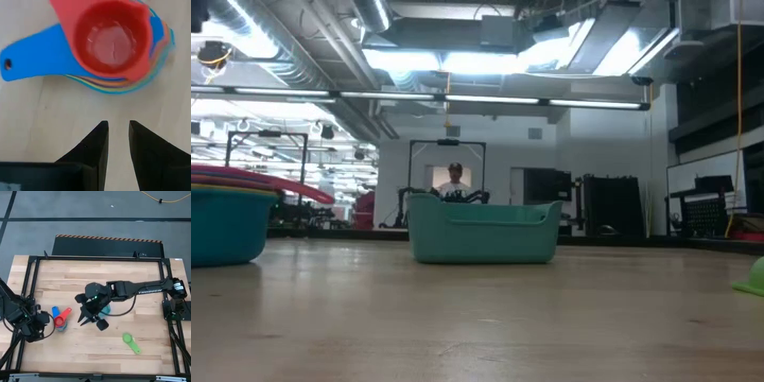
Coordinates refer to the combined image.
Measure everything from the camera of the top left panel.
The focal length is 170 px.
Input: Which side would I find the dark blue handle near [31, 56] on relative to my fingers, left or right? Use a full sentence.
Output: The dark blue handle near [31, 56] lies to the gripper's left.
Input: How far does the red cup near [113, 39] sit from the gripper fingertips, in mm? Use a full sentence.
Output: The distance from the fingertips to the red cup near [113, 39] is 79 millimeters.
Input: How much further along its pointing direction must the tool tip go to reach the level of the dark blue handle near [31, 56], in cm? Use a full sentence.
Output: To be level with the dark blue handle near [31, 56], the gripper must still advance 4.8 centimeters.
